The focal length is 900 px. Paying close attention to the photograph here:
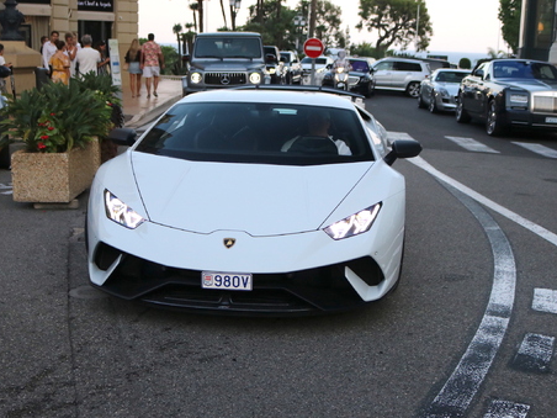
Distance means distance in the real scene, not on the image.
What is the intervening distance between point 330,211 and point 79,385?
190 cm

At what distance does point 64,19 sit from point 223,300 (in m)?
26.9

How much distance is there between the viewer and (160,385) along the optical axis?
4434mm

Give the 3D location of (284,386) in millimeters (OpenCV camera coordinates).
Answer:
(27, 881, 4486)

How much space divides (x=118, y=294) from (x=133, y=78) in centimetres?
2455

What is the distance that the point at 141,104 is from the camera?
1019 inches

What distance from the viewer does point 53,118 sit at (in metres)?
9.68

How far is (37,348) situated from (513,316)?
2.97 meters

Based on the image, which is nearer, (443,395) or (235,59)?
(443,395)

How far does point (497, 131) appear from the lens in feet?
65.5

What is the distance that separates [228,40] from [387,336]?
20036 millimetres

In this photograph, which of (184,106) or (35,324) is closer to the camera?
(35,324)

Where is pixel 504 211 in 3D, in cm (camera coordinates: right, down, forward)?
(251, 3, 1007)

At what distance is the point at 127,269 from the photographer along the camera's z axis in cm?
536

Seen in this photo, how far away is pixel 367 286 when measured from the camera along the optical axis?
539 centimetres

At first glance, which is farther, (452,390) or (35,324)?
(35,324)

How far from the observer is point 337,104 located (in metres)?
7.24

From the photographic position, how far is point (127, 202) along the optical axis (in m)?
5.64

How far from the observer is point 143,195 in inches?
225

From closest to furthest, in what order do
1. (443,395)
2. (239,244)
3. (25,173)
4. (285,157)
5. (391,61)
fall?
1. (443,395)
2. (239,244)
3. (285,157)
4. (25,173)
5. (391,61)

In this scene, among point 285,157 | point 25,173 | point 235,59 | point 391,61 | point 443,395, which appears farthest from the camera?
point 391,61

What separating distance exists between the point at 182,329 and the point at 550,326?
227 cm

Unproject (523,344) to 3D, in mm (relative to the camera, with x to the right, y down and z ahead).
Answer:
(1410, 782, 5244)
